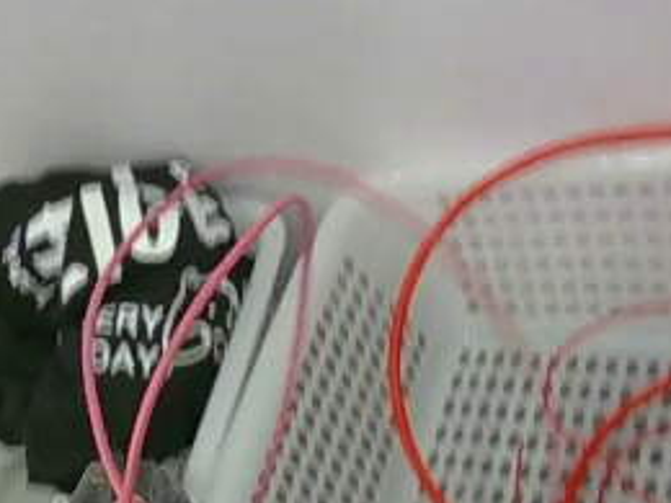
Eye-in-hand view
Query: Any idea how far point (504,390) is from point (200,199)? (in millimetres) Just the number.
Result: 187
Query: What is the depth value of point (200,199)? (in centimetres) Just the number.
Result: 52.0
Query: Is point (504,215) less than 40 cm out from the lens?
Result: no
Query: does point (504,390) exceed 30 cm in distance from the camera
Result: yes
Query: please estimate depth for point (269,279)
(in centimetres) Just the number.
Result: 51.5
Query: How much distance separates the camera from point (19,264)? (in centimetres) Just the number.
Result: 51.5
